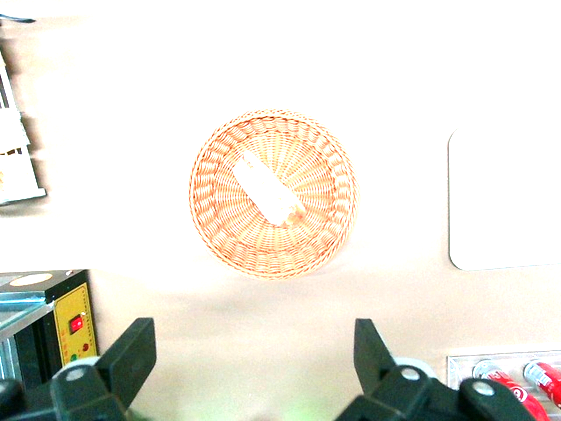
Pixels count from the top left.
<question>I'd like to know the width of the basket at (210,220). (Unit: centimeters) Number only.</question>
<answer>29</answer>
